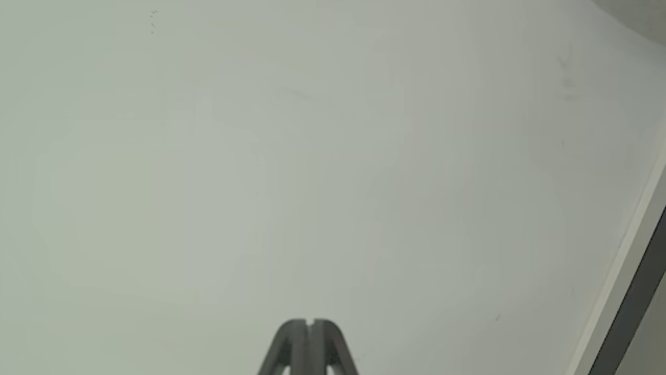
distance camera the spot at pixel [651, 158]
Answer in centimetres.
59.0 cm
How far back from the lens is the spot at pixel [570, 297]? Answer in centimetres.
63.3 cm
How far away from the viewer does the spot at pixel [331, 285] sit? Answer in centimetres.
59.9 cm
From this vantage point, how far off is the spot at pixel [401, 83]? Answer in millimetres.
541 mm
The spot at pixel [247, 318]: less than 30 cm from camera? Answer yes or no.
no
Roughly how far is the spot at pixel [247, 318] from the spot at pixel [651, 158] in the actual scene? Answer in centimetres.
49.4 cm
